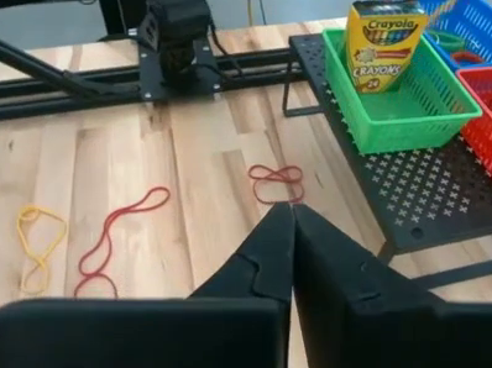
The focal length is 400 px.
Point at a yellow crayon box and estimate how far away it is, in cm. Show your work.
Pixel: (386, 43)
Edge pixels: (345, 43), (418, 43)
Size in the image = 418 − 345 = 73 px
True size ≈ 7.5 cm
Distance = focal length × true size / size in the image = 400 × 7.5 / 73 = 41.1 cm
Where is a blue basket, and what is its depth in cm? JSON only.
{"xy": [486, 26], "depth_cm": 48.4}
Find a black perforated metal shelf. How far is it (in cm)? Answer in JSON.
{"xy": [448, 193], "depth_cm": 36.5}
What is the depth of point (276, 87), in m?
0.673
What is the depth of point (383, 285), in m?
0.063
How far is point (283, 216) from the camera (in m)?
0.094
